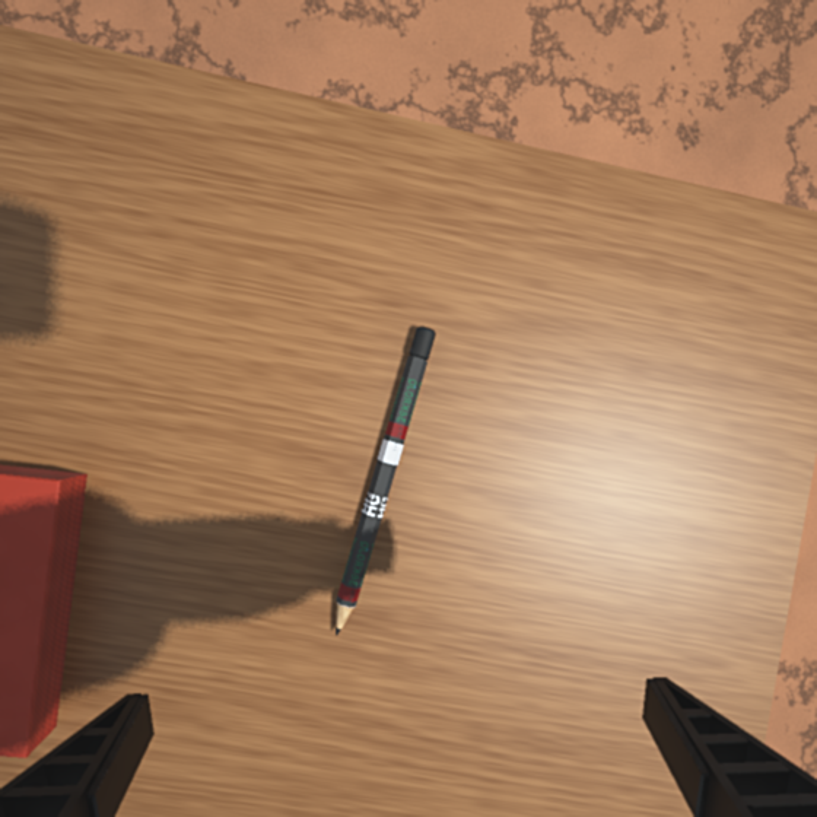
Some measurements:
Operator: Is the pencil at (384, 474) less than 46 millimetres away from the gripper tips or not? Reply YES or NO.
Robot: NO
Operator: Would the gripper still be short of the point at (560, 180) after advancing 320 millimetres in the direction it points? Reply YES or NO.
Robot: NO
Operator: Which side of the fingers is the point at (482, 772) on, and how far over? Use mm.
Robot: right 33
Operator: By how much should the gripper move forward to bring its tips level with the point at (482, 772)? Use mm. Leave out the unit.
Robot: 82
Operator: Is the point at (673, 241) positioned less than 100 millimetres from the arm's fingertips? Reply YES or NO.
Robot: NO
Operator: The point at (560, 180) sideways from the fingers: how far? Use mm.
Robot: right 66
Operator: up or down, gripper frame, gripper line to the point at (482, 772), how far
Use mm.
Robot: down 104
